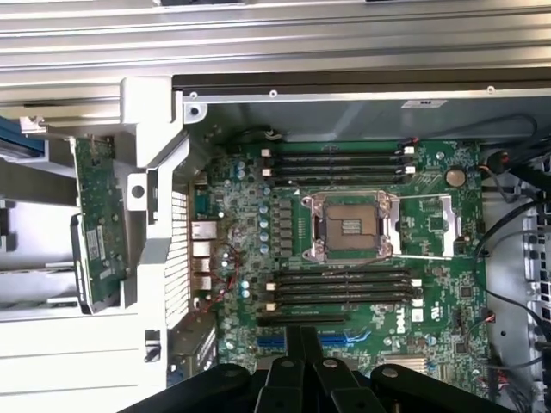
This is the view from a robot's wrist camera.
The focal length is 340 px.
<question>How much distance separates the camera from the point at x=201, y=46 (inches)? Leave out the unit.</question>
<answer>15.2</answer>
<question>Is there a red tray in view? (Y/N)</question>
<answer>N.</answer>
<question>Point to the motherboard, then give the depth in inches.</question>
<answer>x=430, y=216, 14.2 inches</answer>
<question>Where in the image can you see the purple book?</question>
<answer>Not in frame.</answer>
